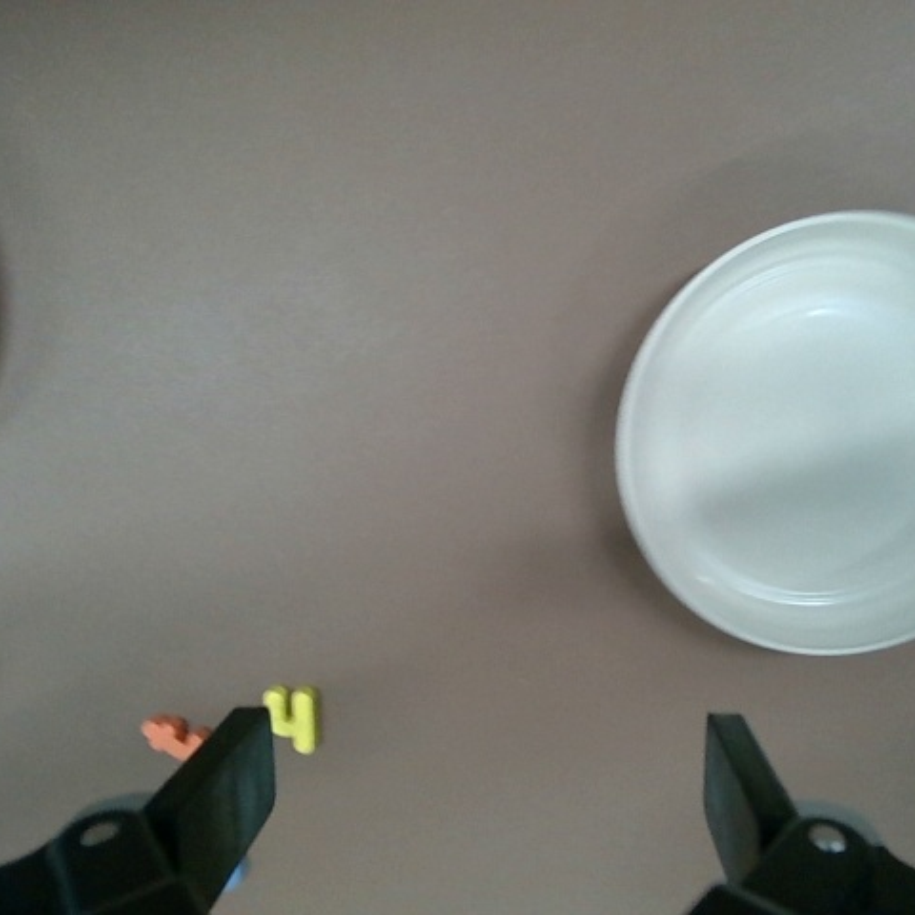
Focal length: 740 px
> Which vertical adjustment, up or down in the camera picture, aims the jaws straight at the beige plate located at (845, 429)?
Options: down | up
up
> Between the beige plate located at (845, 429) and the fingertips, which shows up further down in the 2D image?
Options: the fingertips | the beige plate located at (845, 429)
the fingertips
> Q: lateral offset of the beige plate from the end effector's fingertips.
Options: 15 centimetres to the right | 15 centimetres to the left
15 centimetres to the right
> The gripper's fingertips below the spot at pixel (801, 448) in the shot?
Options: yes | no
yes
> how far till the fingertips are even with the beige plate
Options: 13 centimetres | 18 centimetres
18 centimetres
